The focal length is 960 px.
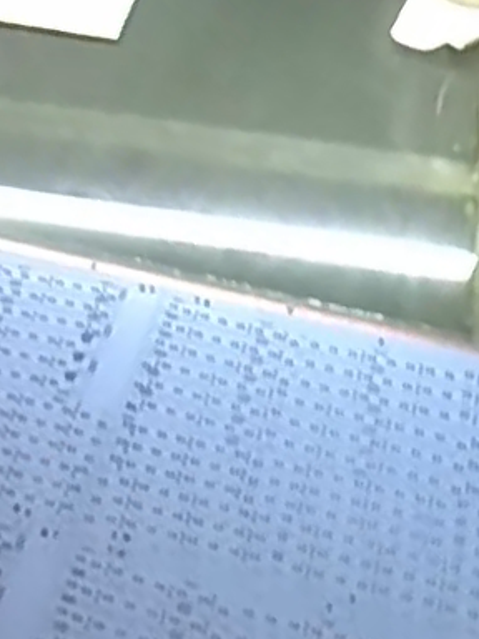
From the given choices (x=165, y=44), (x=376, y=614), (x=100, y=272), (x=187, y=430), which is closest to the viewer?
(x=376, y=614)

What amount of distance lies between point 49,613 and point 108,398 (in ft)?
0.319

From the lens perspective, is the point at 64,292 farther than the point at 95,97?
No

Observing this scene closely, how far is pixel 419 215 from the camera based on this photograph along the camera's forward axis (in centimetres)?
50.2

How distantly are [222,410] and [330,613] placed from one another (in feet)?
0.325

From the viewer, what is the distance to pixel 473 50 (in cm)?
57.6

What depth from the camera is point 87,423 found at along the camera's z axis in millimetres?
426

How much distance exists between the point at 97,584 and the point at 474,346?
0.669 feet

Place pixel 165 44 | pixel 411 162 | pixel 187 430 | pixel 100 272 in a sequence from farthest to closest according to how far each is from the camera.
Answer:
pixel 165 44
pixel 411 162
pixel 100 272
pixel 187 430

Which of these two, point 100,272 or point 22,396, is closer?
point 22,396

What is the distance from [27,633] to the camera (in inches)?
14.70

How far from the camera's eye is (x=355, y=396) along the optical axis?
0.438 m

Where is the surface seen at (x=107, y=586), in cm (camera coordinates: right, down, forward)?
(-5.2, 10.5, 38.6)

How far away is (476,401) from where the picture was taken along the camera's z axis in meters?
0.437

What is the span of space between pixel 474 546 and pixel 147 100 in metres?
0.331

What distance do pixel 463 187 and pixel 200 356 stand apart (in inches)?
7.18

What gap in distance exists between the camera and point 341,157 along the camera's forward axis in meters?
0.529

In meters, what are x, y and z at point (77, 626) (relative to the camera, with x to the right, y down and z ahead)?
(-0.062, 0.117, 0.375)

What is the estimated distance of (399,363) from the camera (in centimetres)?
44.8

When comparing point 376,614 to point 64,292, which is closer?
point 376,614

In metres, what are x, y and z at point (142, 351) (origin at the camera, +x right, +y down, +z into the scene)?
(-0.045, 0.015, 0.446)

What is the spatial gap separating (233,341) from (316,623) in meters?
0.134

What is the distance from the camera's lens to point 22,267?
47.2cm
